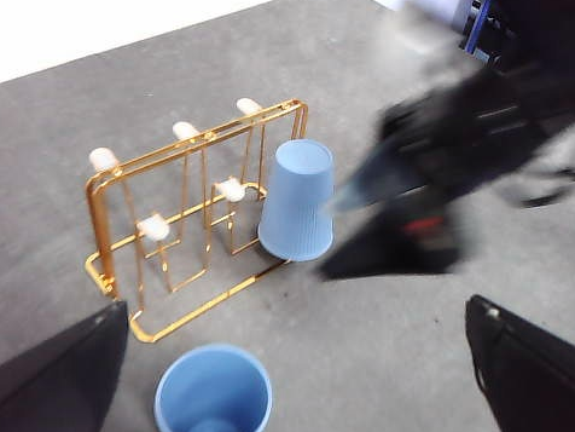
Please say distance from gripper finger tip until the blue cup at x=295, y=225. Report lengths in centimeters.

41.7

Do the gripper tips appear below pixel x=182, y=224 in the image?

yes

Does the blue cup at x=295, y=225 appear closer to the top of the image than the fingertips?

yes

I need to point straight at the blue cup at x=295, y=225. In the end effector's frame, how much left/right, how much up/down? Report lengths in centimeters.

left: 0.2, then down: 14.0

